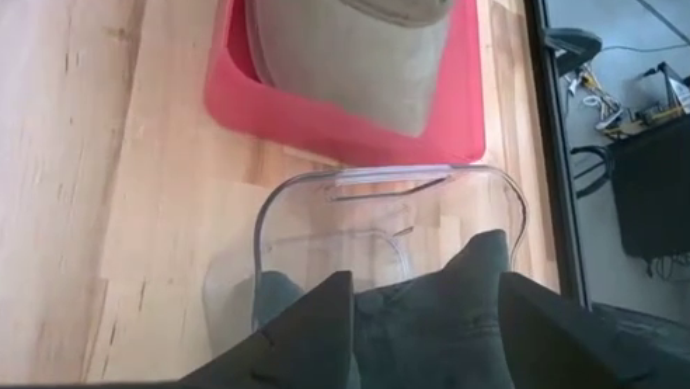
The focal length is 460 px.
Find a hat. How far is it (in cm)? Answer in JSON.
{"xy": [345, 13], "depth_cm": 26.1}
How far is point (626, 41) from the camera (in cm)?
286.3
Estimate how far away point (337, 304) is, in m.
0.084
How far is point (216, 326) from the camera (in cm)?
25.0
